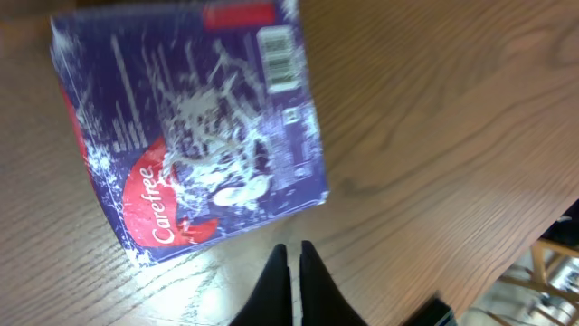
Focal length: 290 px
> Work out whether the spot at (146, 23) or the spot at (329, 70) is the more distant one.
a. the spot at (146, 23) b. the spot at (329, 70)
b
> Work out whether the spot at (412, 289) or the spot at (55, 111) is the more distant one.
a. the spot at (55, 111) b. the spot at (412, 289)
b
> Work out whether the spot at (36, 214) or the spot at (422, 173) is the more distant one.
a. the spot at (36, 214) b. the spot at (422, 173)
b
> How far into the scene is the spot at (320, 42), counting from the camera?
a. 227 millimeters b. 426 millimeters
a
> Can you estimate how far the spot at (412, 289) is from the spot at (329, 70)?
a. 255 millimeters b. 485 millimeters c. 920 millimeters d. 134 millimeters
a
